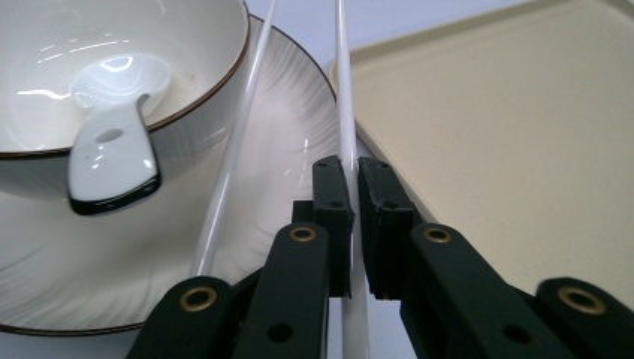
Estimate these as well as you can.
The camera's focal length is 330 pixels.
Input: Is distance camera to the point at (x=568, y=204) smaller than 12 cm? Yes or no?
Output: No.
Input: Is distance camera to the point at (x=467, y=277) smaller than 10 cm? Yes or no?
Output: Yes.
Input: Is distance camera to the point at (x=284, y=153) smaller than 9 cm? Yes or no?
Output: No.
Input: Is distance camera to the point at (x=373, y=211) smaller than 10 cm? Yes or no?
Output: Yes.
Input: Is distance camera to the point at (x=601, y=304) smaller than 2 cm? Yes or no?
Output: No.
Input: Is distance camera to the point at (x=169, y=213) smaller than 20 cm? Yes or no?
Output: Yes.
